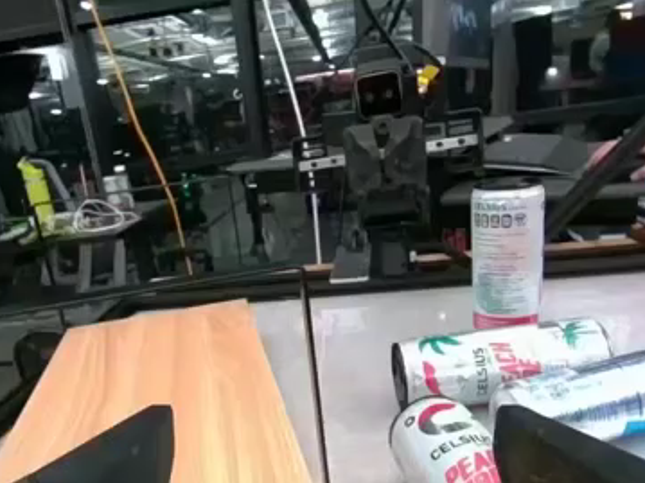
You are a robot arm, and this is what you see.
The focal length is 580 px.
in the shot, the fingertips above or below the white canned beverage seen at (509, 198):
below
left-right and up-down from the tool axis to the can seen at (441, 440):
right: 81 millimeters; down: 114 millimeters
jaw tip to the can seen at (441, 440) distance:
232 millimeters
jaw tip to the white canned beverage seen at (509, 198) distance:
409 millimeters
